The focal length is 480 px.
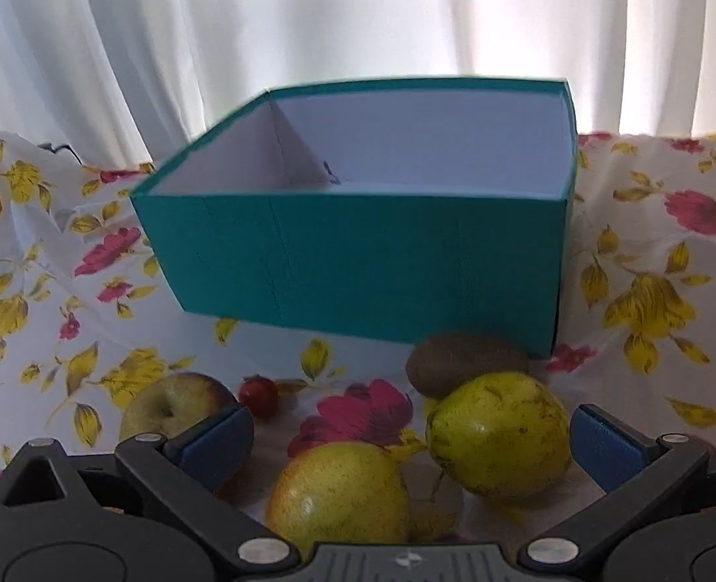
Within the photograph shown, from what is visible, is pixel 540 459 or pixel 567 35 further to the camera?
pixel 567 35

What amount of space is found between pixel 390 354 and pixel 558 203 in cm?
14.4

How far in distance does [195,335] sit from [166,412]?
131mm

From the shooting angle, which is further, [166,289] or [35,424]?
[166,289]

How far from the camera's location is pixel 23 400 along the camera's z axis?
335 mm

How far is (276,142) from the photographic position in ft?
1.567

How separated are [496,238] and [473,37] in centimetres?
33.2

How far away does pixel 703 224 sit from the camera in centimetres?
34.0

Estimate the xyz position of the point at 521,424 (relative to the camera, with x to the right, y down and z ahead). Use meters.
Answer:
(0.067, 0.055, 0.189)

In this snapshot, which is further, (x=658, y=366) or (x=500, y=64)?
(x=500, y=64)

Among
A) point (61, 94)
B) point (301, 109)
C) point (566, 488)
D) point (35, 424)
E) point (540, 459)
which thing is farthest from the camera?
point (61, 94)

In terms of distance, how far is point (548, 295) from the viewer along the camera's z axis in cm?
24.5

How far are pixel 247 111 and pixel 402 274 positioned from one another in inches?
10.16

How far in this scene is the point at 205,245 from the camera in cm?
31.1

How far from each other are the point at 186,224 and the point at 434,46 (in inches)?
13.11

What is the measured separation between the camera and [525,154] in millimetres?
396

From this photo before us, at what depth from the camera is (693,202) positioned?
0.367 metres

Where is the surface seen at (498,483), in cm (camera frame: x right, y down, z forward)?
(5.7, 8.1, 18.8)

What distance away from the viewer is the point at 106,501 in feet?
0.259

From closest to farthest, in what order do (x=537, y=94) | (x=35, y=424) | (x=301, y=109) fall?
(x=35, y=424) < (x=537, y=94) < (x=301, y=109)

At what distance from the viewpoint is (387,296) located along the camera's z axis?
28.4 cm

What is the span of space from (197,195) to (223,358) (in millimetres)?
114

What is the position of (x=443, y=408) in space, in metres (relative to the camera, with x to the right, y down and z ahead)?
(0.038, 0.052, 0.211)
